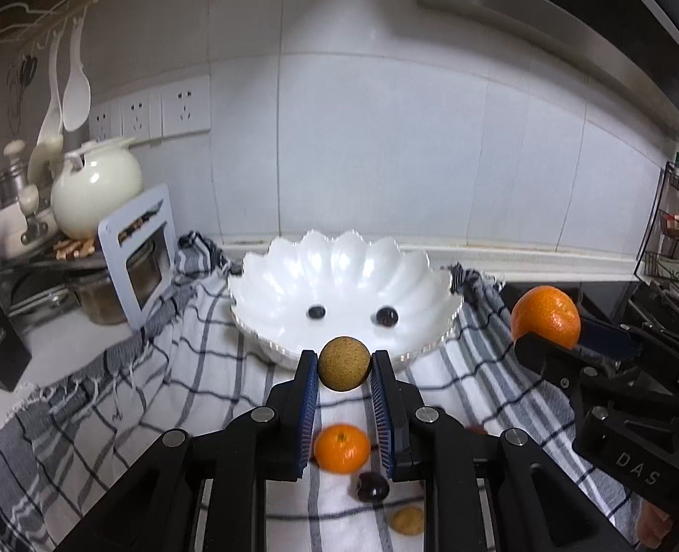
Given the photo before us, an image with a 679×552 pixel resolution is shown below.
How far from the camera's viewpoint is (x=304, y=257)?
0.464m

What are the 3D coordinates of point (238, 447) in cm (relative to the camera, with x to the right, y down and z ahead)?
(-2.4, 4.1, 6.0)

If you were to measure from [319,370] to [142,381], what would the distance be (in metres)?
0.285

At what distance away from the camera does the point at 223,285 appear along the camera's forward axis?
0.469 m

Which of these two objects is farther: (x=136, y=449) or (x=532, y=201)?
(x=532, y=201)

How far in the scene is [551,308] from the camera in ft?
0.422

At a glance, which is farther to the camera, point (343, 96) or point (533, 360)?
point (343, 96)

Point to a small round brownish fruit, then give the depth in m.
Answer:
(344, 365), 0.116 m

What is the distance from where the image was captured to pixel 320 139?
0.427m

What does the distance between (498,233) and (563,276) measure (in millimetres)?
215

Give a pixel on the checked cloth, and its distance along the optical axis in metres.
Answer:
(163, 389), 0.276 metres

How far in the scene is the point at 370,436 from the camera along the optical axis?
10.04 inches

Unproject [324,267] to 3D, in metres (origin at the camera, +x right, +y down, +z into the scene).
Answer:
(-0.024, -0.013, 0.472)

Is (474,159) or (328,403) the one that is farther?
(474,159)

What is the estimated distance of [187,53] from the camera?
32.5cm

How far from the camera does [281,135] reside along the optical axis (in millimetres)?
419

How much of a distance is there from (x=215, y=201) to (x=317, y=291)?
0.764 ft

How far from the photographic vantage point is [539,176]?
0.468 metres

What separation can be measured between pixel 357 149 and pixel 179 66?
1.082ft

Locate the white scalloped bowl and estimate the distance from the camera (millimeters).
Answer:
(342, 287), 459 millimeters
